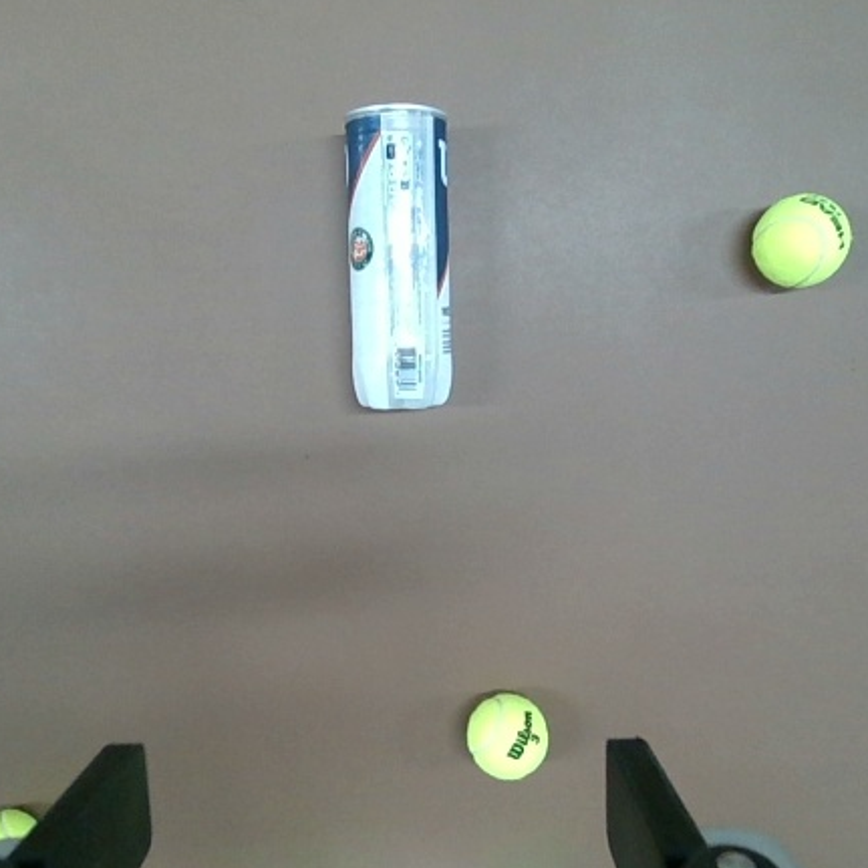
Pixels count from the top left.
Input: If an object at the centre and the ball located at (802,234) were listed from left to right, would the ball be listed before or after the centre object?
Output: after
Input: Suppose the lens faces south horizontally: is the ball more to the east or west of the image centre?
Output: west
